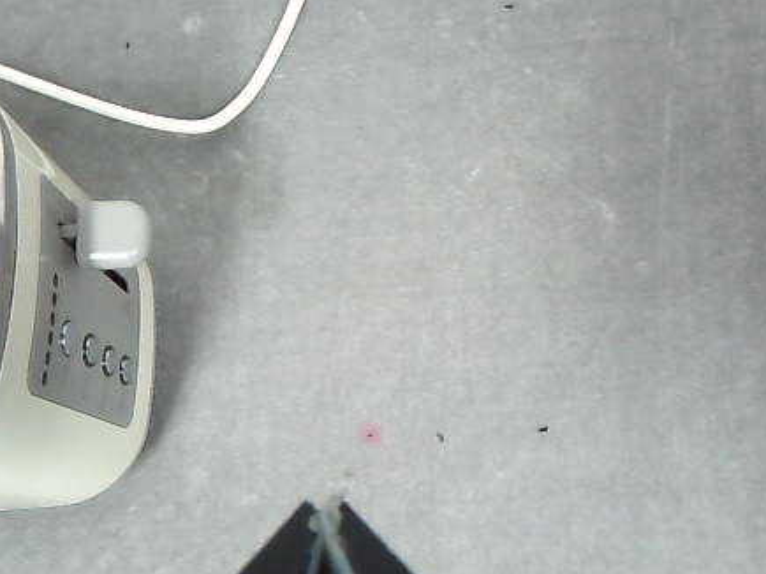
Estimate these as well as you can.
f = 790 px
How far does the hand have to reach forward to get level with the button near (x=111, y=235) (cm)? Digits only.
18.7

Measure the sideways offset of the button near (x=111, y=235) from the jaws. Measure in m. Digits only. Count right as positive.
-0.086

